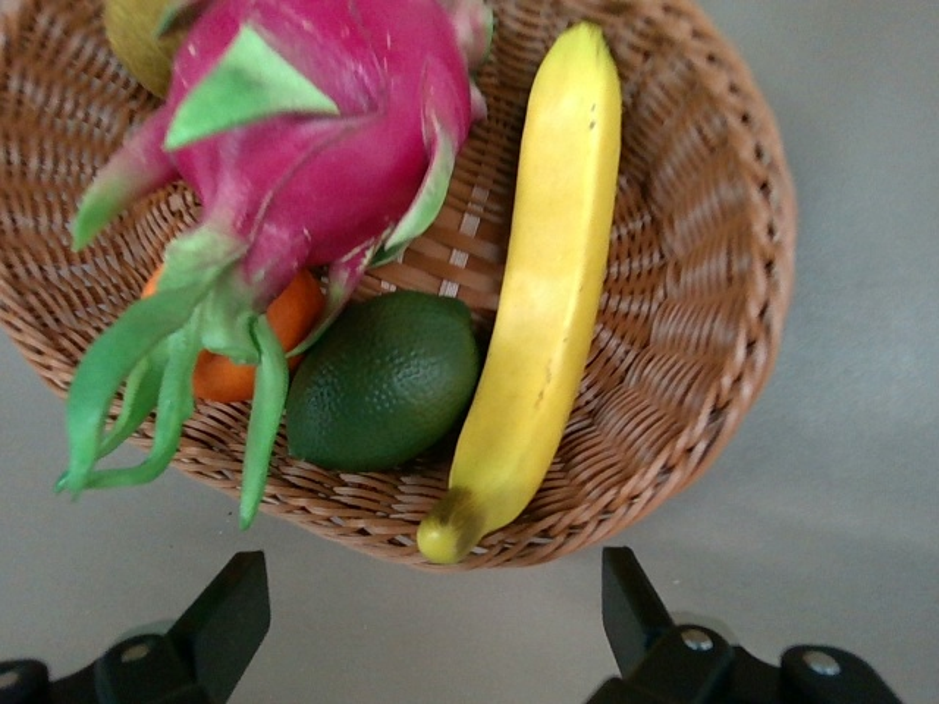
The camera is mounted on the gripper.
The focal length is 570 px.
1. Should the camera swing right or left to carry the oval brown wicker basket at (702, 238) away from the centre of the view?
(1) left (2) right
1
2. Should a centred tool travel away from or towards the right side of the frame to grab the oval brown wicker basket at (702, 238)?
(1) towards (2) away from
1
